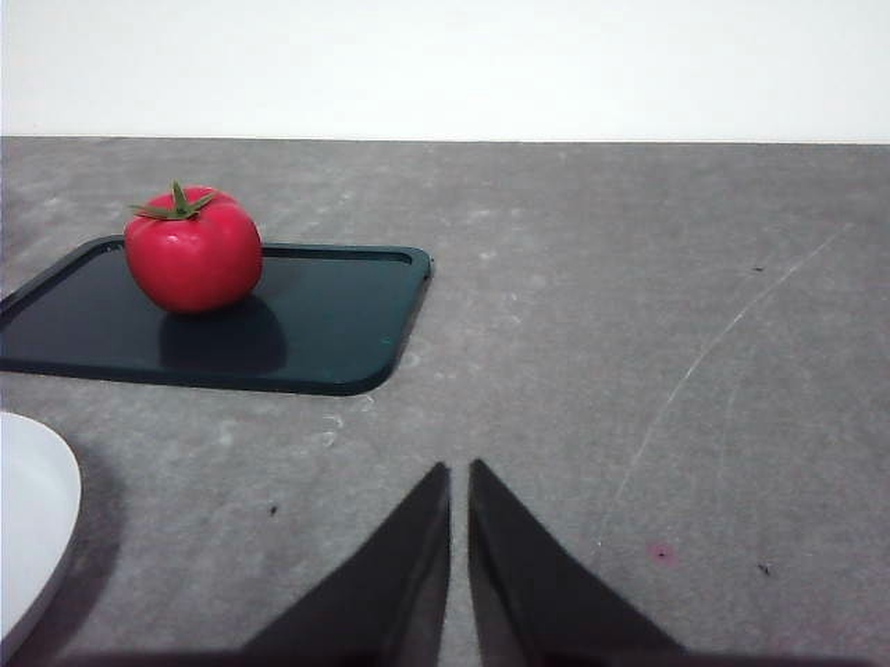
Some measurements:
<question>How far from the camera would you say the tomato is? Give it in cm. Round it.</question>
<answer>36 centimeters.</answer>
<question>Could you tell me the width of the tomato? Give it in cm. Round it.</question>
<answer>Probably around 8 centimeters.</answer>
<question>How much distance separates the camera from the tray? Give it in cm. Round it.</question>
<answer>38 centimeters.</answer>
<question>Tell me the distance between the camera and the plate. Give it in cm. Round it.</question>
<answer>Roughly 26 centimeters from the viewpoint.</answer>
